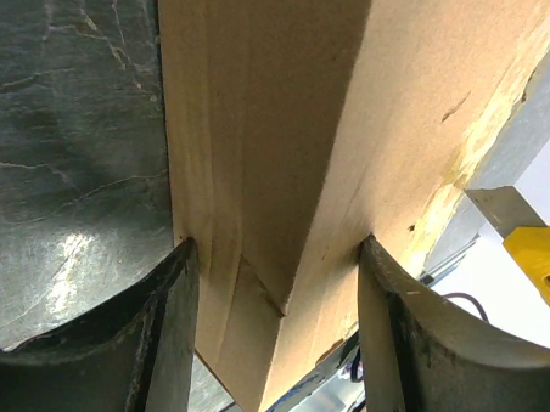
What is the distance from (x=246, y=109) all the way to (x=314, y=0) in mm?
27

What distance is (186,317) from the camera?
4.61 inches

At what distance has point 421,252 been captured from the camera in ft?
0.594

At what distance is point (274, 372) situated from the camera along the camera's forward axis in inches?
5.39

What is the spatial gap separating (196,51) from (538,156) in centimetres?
74.9

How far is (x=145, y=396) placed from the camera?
0.260 ft

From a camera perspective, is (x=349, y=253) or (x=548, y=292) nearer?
(x=349, y=253)

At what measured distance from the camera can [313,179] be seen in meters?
0.083

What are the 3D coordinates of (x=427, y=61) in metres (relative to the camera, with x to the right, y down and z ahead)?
(0.026, -0.025, 0.080)

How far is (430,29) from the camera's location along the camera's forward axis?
0.072 metres

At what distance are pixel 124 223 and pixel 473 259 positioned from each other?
31.13 inches

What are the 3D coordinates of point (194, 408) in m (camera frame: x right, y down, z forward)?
(-0.047, 0.119, 0.284)

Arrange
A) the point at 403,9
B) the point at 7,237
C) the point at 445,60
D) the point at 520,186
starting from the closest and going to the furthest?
the point at 403,9, the point at 445,60, the point at 7,237, the point at 520,186

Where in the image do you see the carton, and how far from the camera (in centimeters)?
[290,79], 7.4 centimeters

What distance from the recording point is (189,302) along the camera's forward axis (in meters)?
0.119

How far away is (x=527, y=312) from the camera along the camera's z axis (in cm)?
77.3

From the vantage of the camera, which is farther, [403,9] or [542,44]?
[542,44]

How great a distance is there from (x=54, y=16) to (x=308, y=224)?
0.191 ft
